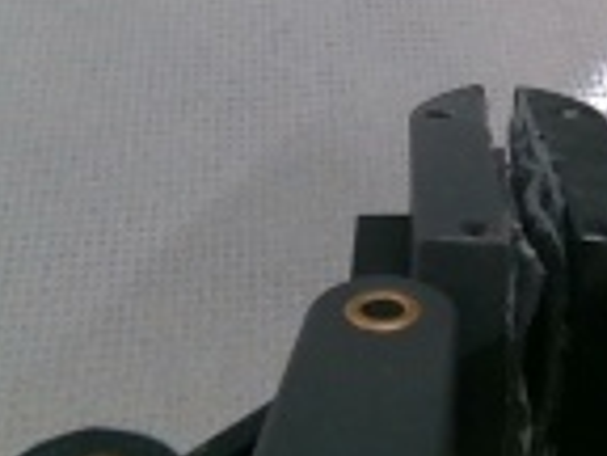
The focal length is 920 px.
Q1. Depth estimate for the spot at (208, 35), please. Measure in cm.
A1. Around 18.7 cm.

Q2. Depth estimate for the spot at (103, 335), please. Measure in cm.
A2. Around 16.5 cm.

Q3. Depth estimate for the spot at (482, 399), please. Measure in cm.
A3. Around 8.1 cm.

